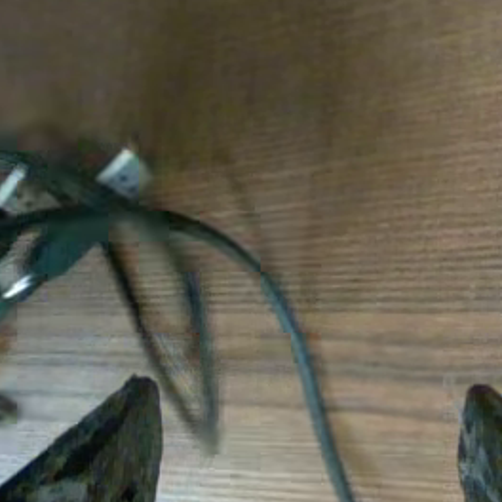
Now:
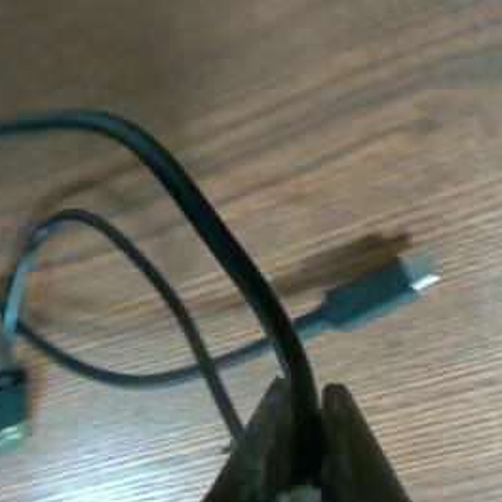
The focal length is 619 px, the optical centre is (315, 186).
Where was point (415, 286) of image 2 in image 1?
out of view
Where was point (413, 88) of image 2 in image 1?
out of view
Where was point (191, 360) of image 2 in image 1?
out of view
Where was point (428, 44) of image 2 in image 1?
out of view
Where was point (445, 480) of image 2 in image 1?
out of view
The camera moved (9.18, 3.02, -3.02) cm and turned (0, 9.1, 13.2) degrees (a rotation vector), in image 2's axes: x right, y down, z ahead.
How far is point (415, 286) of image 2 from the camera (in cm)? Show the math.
In image 1: out of view, so can't triangulate
Depth by eye ≈ 17.2 cm
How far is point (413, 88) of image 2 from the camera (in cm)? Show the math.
In image 1: out of view, so can't triangulate
Depth by eye ≈ 16.4 cm
